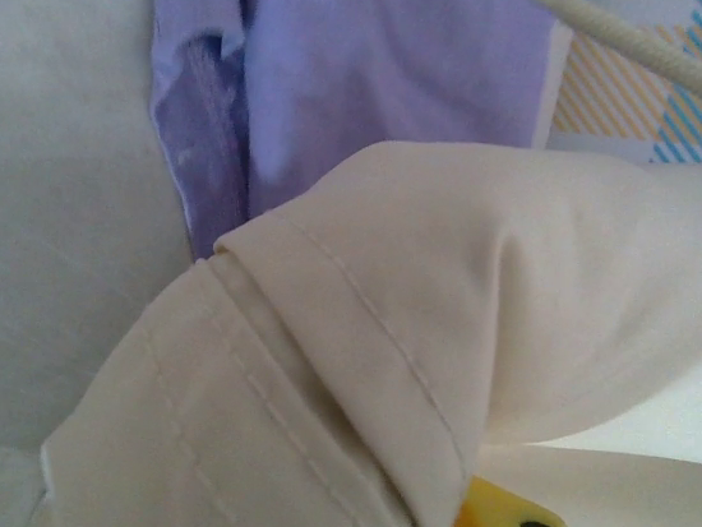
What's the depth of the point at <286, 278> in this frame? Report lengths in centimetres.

Roughly 8.3 centimetres.

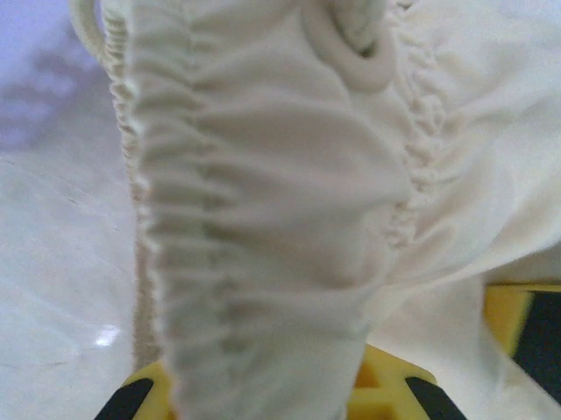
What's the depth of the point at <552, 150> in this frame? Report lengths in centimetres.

Roughly 18.5 centimetres.

